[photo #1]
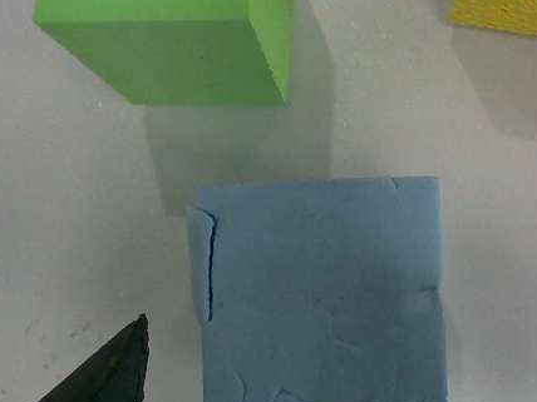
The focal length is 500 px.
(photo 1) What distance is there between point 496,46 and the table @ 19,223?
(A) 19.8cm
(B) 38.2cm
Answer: A
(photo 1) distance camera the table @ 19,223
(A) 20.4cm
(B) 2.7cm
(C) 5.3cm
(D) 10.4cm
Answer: A
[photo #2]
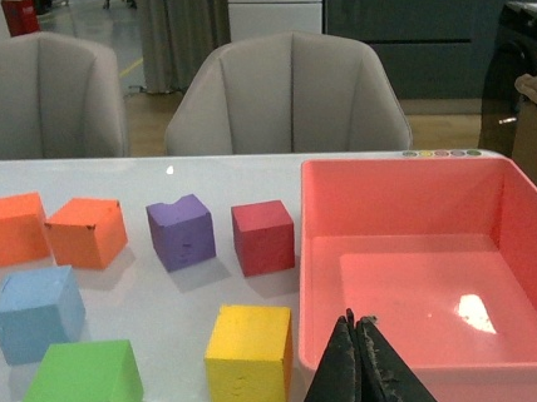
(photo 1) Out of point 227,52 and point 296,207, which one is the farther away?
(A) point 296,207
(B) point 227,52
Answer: B
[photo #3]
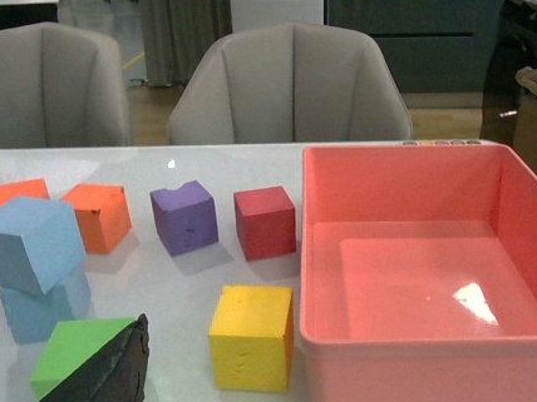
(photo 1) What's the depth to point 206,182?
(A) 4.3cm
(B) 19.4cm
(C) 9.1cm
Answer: B
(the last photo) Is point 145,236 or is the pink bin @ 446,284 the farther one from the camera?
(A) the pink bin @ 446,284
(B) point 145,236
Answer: B
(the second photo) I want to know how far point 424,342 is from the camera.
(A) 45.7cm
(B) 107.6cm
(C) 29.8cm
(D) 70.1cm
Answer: A
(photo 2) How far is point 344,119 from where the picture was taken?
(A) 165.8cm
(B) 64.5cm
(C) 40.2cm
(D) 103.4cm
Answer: D
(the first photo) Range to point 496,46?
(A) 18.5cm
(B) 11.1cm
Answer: A
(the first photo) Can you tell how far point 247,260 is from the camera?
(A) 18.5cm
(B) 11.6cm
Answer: B
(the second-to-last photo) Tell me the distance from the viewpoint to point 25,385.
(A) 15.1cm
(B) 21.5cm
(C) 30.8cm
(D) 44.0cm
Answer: D
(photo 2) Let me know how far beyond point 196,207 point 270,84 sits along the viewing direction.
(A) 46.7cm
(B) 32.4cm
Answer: A
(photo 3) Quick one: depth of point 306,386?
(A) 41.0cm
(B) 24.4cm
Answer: A
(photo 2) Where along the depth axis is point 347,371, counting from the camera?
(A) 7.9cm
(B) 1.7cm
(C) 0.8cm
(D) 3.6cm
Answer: A
